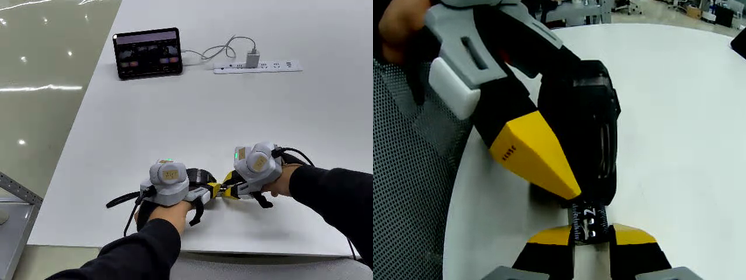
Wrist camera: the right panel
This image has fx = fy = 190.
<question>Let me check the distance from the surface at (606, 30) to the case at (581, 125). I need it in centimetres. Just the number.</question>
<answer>36.8</answer>
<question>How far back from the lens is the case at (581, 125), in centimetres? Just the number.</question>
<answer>9.5</answer>
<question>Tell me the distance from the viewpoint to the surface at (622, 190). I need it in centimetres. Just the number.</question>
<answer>13.5</answer>
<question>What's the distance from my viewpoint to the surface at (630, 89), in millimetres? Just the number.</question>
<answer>210</answer>
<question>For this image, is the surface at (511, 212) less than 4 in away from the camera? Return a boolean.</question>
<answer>false</answer>
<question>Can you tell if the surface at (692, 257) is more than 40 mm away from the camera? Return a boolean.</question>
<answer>true</answer>
